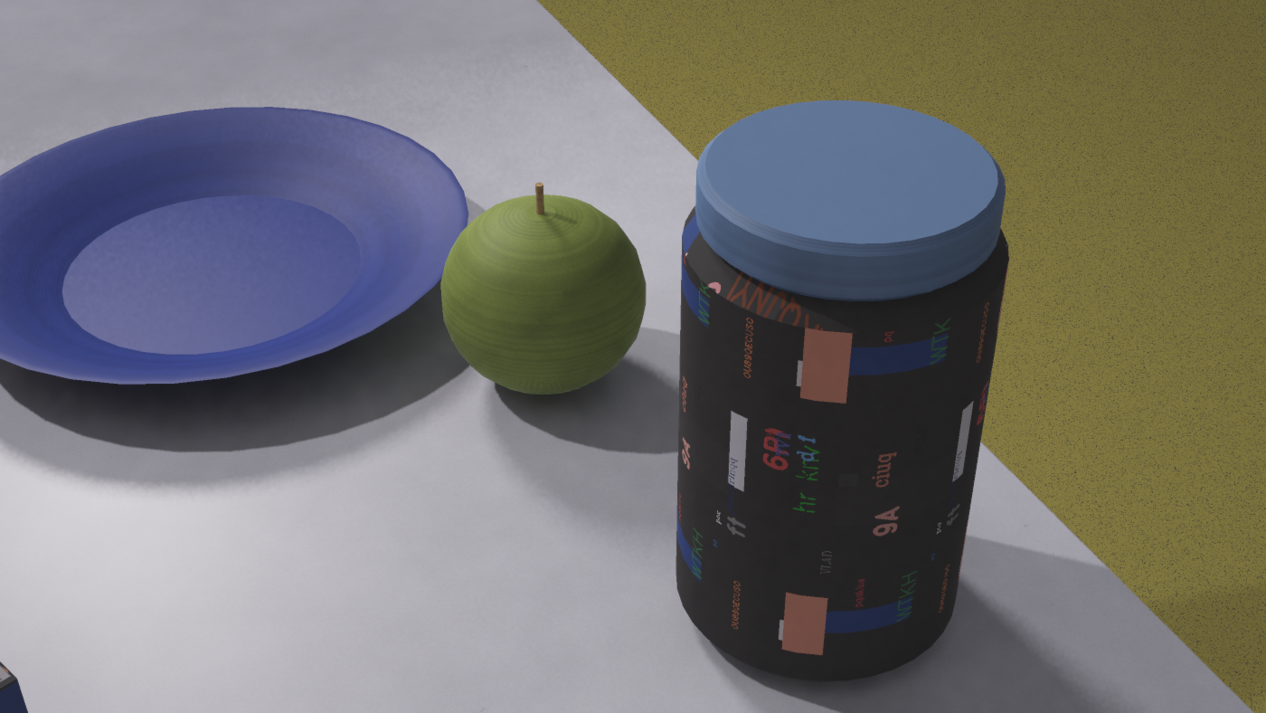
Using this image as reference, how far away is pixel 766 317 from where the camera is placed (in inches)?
14.35

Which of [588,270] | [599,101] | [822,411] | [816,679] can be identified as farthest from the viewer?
[599,101]

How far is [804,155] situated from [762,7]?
87.04 inches

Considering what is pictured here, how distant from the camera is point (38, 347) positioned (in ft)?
1.74

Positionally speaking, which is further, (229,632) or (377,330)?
(377,330)

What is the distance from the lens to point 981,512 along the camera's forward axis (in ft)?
1.60

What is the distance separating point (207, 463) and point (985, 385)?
0.25 meters

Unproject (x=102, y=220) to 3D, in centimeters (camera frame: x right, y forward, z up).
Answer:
(-19.9, 61.3, 5.1)

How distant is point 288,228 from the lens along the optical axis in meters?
0.61

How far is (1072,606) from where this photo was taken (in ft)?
1.49

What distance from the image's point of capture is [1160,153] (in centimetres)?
215.3

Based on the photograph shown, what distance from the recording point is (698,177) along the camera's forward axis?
0.38 meters

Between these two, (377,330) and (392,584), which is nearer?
(392,584)

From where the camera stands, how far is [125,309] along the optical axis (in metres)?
0.57

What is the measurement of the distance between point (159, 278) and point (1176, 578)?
1.16m

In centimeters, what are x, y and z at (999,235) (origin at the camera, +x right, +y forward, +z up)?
(8.7, 38.9, 2.9)

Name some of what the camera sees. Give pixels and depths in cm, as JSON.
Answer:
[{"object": "plate", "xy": [217, 243], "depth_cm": 60.3}]

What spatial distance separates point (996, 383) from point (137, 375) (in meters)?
1.35
